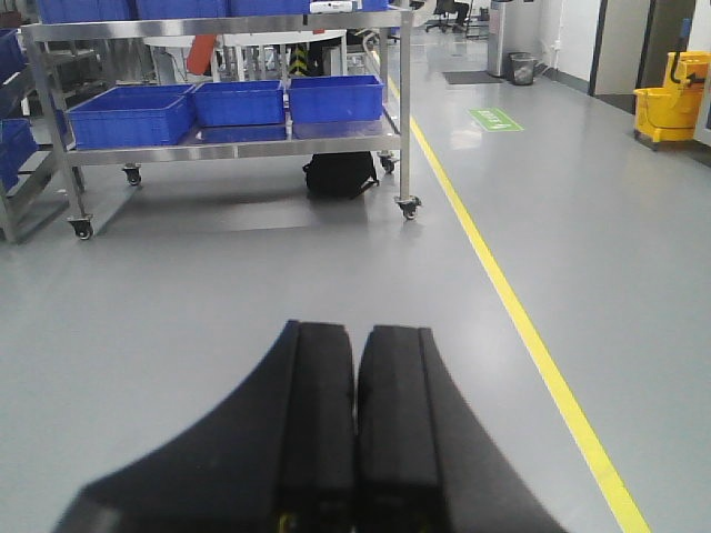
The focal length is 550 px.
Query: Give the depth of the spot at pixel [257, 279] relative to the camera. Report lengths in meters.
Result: 2.02 meters
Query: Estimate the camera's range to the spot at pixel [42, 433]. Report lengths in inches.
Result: 54 inches
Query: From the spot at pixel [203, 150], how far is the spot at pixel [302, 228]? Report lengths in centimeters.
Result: 53 centimeters
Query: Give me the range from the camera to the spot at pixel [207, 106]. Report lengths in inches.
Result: 102 inches
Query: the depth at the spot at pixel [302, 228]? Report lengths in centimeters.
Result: 243 centimeters
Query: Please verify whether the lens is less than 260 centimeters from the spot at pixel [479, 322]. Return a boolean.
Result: true
